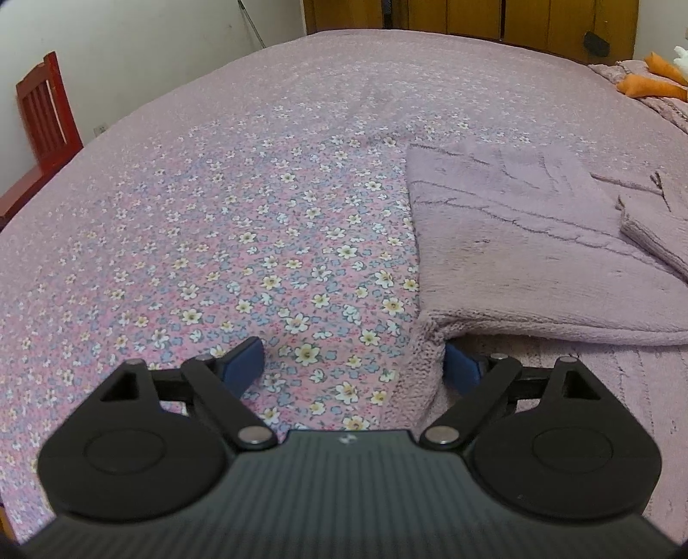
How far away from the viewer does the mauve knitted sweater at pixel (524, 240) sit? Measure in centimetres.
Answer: Looking through the camera, the mauve knitted sweater at pixel (524, 240) is about 21.4 centimetres away.
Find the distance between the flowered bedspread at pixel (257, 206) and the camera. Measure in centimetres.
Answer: The depth of the flowered bedspread at pixel (257, 206) is 25.8 centimetres.
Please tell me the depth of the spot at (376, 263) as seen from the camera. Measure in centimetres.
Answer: In camera coordinates, the spot at (376, 263) has a depth of 20.8 centimetres.
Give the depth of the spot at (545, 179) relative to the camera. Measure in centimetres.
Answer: Looking through the camera, the spot at (545, 179) is about 26.7 centimetres away.
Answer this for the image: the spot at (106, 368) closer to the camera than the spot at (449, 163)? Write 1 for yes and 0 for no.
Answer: 1
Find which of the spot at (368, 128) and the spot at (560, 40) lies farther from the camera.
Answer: Looking at the spot at (368, 128) and the spot at (560, 40), the one further back is the spot at (560, 40).
